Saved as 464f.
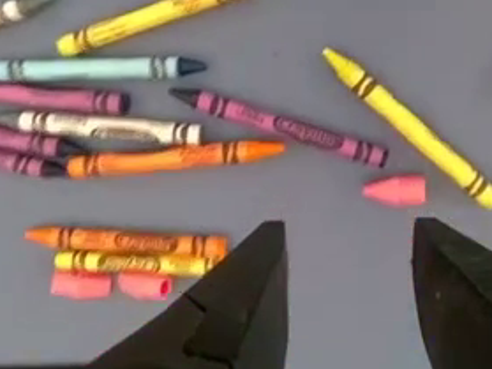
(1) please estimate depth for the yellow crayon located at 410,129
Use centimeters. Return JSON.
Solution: {"value_cm": 22.0}
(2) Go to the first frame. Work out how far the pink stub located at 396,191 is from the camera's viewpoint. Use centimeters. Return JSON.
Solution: {"value_cm": 22.8}
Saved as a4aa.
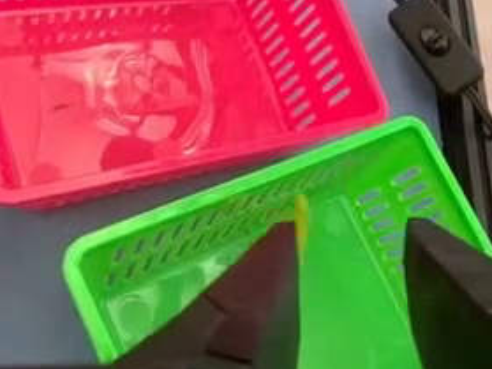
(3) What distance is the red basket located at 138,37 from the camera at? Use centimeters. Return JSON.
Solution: {"value_cm": 26.4}
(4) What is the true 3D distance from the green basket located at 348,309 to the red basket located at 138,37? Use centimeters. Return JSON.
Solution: {"value_cm": 15.5}
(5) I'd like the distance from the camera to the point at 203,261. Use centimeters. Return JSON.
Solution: {"value_cm": 23.9}
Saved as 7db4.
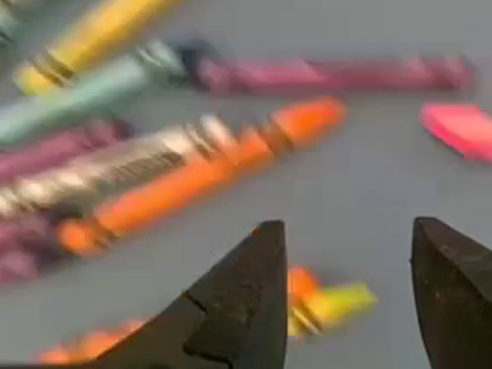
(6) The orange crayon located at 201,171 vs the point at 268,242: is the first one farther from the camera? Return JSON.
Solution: {"value": true}
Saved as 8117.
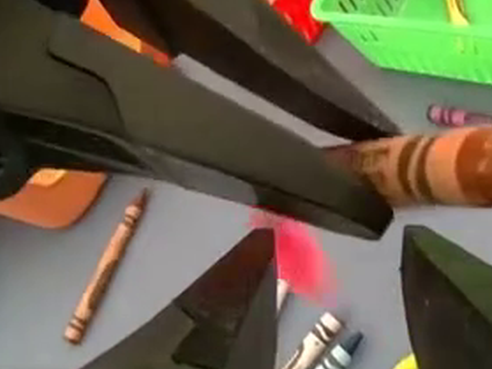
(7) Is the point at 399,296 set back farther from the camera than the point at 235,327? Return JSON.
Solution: {"value": true}
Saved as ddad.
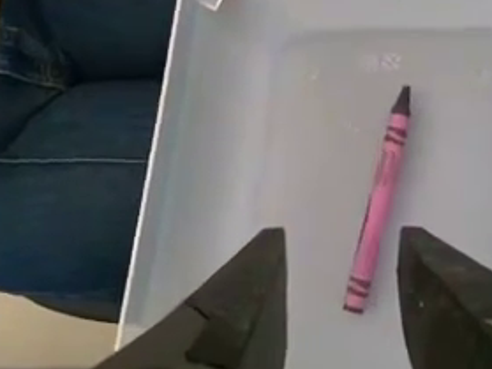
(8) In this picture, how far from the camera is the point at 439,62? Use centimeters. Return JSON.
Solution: {"value_cm": 21.9}
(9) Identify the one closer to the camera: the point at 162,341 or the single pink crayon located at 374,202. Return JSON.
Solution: {"value": "point at 162,341"}
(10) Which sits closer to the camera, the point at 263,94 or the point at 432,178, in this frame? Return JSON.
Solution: {"value": "point at 432,178"}
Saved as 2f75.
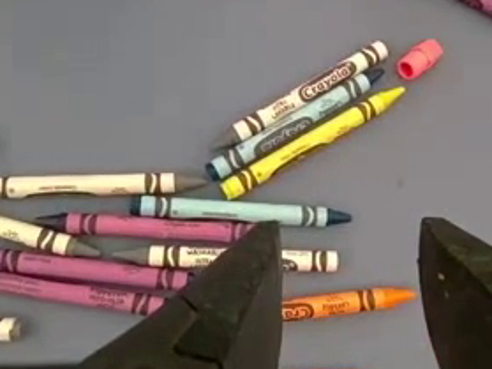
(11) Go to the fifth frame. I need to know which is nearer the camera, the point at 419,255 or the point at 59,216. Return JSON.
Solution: {"value": "point at 419,255"}
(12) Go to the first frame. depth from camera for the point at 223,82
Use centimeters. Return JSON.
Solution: {"value_cm": 23.2}
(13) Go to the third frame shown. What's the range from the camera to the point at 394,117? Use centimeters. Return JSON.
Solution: {"value_cm": 16.8}
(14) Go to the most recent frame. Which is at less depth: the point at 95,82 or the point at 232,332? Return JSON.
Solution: {"value": "point at 232,332"}
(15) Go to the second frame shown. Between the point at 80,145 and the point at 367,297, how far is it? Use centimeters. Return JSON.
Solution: {"value_cm": 14.1}
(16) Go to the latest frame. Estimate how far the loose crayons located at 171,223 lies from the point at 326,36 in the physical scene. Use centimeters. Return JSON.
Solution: {"value_cm": 10.8}
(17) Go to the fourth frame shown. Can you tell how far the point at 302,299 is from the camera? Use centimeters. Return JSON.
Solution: {"value_cm": 26.6}
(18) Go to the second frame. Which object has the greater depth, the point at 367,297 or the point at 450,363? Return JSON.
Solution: {"value": "point at 367,297"}
